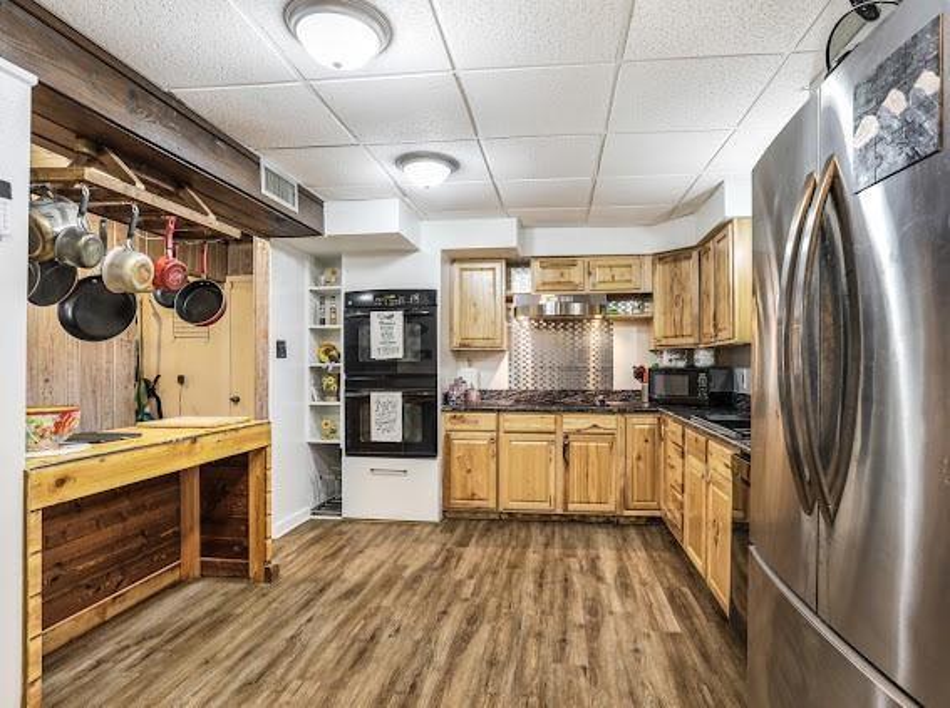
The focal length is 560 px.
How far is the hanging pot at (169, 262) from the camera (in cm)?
242.6
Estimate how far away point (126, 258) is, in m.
2.152
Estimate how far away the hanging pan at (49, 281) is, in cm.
224.4
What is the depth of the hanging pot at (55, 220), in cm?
197.6
